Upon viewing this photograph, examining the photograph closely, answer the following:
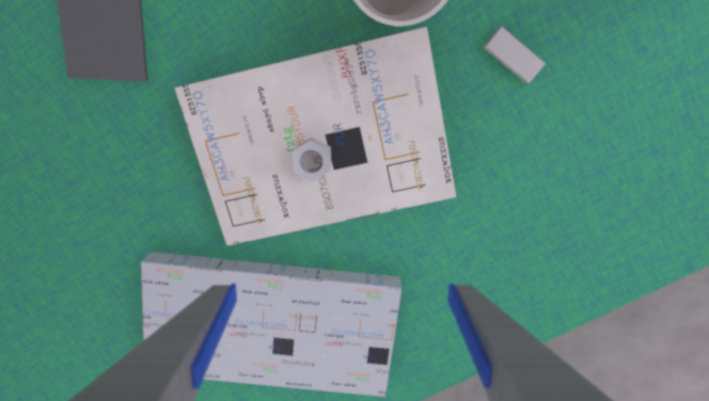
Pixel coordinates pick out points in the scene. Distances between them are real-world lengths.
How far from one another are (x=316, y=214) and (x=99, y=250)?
231 mm

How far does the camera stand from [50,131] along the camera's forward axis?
16.76 inches

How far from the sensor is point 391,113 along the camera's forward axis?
396 millimetres

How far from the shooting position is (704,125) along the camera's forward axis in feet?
1.38

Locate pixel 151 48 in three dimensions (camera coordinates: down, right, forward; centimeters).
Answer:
(-13.7, -18.2, 40.3)

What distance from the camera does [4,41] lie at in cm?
40.2

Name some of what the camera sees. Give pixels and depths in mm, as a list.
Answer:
- book [335,109]: 395 mm
- nut [304,169]: 399 mm
- tile [103,36]: 395 mm
- box [284,321]: 457 mm
- block [514,54]: 392 mm

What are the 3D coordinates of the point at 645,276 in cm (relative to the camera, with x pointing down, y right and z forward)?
(7.8, 29.7, 46.6)

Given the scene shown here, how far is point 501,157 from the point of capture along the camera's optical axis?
1.411ft

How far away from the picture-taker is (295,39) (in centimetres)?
40.0

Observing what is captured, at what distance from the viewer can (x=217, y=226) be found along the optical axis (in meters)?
0.45

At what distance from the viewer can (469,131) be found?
0.42m

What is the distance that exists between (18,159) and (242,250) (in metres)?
0.23
